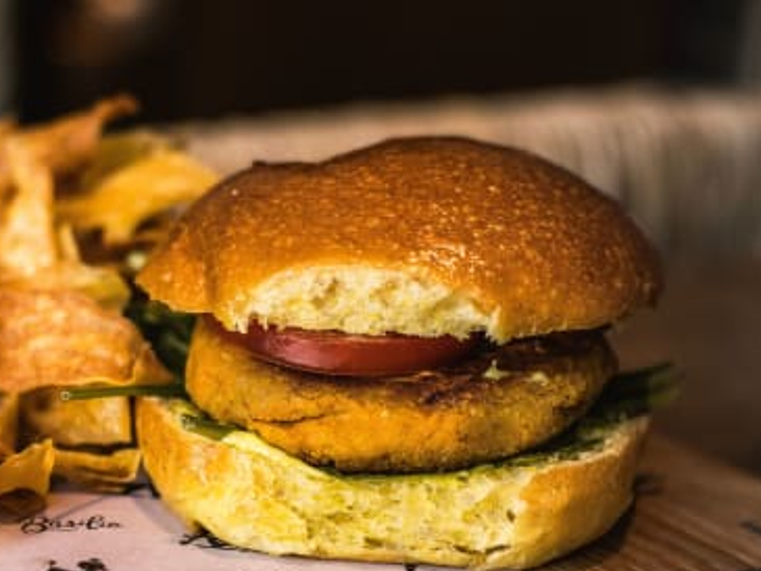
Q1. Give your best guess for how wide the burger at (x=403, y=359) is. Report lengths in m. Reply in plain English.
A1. I'd say 0.111 m.

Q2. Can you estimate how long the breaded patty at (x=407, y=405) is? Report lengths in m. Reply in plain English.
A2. 0.085 m or so.

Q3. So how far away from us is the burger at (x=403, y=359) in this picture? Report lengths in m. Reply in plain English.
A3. The camera is 0.461 m from the burger at (x=403, y=359).

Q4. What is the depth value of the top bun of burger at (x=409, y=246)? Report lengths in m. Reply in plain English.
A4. Somewhere near 0.454 m.

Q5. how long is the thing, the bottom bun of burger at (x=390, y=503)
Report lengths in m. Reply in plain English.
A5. 0.101 m or so.

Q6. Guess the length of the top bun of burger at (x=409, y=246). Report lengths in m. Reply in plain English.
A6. I'd guess 0.105 m.

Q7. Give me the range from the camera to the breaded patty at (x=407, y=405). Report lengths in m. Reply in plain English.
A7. It's roughly 0.459 m from the lens.

